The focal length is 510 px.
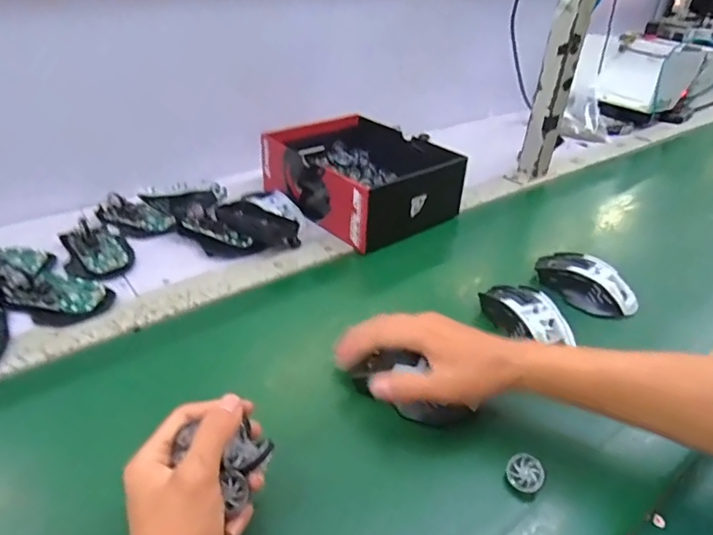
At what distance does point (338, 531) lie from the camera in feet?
1.18

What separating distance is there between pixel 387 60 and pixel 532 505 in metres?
0.91

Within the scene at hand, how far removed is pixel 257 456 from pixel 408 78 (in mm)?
949

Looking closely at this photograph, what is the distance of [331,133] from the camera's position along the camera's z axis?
82.6 centimetres

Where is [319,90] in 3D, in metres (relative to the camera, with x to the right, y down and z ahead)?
(-0.079, -0.378, 1.095)

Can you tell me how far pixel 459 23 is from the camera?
985 millimetres

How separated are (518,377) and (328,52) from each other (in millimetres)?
840

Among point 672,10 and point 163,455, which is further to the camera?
point 672,10

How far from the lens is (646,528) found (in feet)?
1.20

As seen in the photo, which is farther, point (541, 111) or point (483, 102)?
point (483, 102)

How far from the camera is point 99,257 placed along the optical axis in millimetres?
593

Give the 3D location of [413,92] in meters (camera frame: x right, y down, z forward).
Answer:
(0.124, -0.382, 1.119)

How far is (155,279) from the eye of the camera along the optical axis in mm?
586

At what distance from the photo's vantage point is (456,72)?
107.1 centimetres

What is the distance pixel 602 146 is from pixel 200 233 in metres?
0.82

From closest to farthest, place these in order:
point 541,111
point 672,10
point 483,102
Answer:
point 541,111
point 483,102
point 672,10

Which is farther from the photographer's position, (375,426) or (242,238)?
(242,238)

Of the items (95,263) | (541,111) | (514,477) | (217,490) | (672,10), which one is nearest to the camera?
(217,490)

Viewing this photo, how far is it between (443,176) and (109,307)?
433 millimetres

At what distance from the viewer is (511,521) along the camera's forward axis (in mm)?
364

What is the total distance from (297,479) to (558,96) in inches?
27.20

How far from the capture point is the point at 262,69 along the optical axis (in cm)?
102.1

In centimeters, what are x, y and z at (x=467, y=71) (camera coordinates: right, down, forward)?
(23.2, -40.9, 106.6)
